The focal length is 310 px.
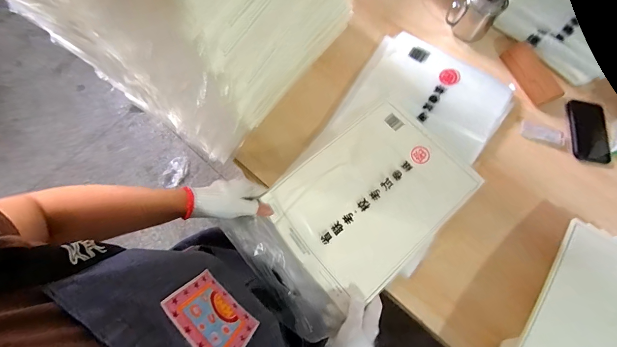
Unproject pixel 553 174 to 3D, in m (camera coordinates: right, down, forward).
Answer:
(0.510, 0.002, 0.638)

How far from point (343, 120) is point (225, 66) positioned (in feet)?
1.060

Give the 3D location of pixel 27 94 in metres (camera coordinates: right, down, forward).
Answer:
(-1.438, -0.407, 1.574)

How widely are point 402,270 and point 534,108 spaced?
1.587 ft

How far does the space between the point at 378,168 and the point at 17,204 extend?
1.757ft

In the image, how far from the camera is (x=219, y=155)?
56.7 centimetres

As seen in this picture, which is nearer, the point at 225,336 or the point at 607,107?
the point at 225,336

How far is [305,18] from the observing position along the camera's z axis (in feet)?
1.842

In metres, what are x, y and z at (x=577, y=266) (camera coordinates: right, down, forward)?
(0.478, 0.165, 0.545)

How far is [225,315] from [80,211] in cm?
24.0

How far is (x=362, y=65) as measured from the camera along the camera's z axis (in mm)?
711

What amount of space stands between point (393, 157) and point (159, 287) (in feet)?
1.570

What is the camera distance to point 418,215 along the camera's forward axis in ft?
1.874

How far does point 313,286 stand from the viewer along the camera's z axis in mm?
529

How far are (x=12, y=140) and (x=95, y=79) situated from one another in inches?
19.63

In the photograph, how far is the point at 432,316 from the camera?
0.537 metres

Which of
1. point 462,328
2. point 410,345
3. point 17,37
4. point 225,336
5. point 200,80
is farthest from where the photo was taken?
point 17,37

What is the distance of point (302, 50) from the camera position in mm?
632

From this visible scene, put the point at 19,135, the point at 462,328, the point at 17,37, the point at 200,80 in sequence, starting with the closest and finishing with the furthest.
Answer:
the point at 200,80 → the point at 462,328 → the point at 19,135 → the point at 17,37

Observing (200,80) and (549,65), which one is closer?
(200,80)

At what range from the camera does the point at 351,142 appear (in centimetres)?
62.1

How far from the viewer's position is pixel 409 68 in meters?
0.701

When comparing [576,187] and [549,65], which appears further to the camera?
[549,65]
